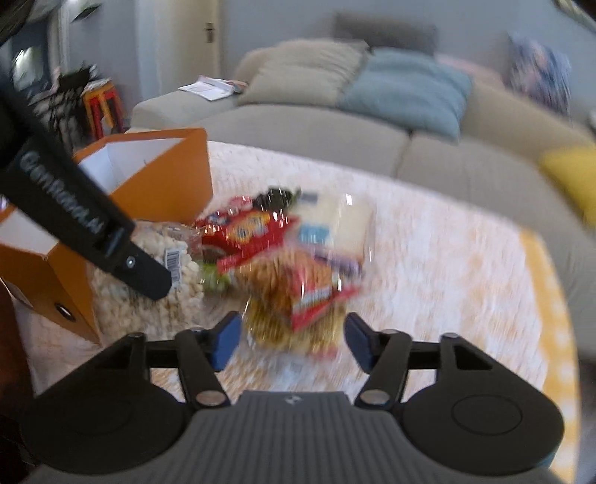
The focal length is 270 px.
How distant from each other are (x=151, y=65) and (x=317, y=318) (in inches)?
103.18

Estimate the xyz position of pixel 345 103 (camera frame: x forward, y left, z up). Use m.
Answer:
(0.864, -0.182, 0.519)

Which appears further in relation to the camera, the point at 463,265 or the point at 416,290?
the point at 463,265

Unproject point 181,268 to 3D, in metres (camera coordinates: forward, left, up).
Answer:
(0.157, 0.066, -0.010)

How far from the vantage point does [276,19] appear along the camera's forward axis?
1.153m

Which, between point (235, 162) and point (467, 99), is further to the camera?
point (467, 99)

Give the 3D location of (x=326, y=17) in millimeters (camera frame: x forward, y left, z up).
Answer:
(1045, -172, 1200)

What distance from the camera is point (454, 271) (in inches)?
12.34

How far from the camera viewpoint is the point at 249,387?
20.6 centimetres

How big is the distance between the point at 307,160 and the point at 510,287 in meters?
0.435

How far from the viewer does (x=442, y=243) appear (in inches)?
13.99

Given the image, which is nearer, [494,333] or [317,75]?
[494,333]

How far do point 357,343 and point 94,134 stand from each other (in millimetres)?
2973

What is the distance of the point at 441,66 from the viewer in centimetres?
78.0

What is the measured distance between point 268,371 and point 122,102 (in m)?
2.885

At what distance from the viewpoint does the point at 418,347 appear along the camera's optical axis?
84mm

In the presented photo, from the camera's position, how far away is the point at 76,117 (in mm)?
2185

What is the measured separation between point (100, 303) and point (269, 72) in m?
1.141

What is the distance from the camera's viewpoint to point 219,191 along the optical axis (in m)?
0.444

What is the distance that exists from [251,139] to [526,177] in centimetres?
81.4

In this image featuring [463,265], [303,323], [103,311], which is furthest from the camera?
[463,265]

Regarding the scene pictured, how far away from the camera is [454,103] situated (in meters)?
0.754

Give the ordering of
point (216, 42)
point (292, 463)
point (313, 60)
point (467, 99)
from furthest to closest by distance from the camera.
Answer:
point (216, 42), point (313, 60), point (467, 99), point (292, 463)
